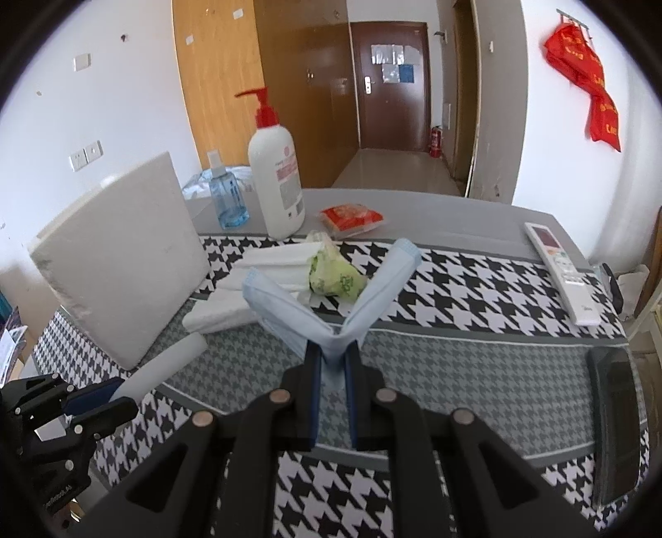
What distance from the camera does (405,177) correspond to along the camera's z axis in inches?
95.22

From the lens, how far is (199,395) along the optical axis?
6.96 inches

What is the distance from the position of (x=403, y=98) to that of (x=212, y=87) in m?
2.746

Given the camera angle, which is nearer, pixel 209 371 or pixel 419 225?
pixel 209 371

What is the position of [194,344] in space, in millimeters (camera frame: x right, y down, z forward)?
(-98, 45, 159)

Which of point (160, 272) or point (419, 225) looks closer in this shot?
point (160, 272)

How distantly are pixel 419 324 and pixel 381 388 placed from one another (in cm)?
14.2

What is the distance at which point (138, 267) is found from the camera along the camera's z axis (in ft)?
0.628

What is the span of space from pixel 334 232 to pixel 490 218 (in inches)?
9.73

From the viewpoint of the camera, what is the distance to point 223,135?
4.077 ft

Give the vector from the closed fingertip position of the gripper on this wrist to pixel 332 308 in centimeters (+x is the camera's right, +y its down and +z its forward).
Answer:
(-0.1, -1.1, 10.6)

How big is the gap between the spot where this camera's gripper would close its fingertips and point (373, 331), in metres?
0.088

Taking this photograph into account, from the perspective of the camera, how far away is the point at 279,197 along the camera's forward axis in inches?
11.51

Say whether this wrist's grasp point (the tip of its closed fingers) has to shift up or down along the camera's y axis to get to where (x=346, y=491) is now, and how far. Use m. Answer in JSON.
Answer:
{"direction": "down", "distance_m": 0.096}

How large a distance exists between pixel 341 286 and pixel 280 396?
153 mm

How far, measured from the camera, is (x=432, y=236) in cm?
30.7

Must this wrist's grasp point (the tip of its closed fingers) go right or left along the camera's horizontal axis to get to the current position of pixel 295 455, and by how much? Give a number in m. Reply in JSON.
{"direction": "left", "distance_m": 0.025}

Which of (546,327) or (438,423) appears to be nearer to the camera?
(438,423)

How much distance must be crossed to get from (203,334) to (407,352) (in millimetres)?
191

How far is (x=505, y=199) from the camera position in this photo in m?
1.052

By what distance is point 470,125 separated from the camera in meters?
1.854

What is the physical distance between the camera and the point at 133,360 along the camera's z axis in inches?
7.53

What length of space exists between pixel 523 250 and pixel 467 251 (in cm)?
9.4

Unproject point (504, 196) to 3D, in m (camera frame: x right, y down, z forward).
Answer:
(0.923, -0.454, 1.063)

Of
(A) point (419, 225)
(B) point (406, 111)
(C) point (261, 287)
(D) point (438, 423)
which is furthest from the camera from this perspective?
(B) point (406, 111)

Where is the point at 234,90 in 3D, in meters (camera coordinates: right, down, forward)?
(-0.534, -1.055, 1.024)

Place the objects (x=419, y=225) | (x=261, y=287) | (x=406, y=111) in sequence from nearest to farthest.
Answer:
(x=261, y=287)
(x=419, y=225)
(x=406, y=111)
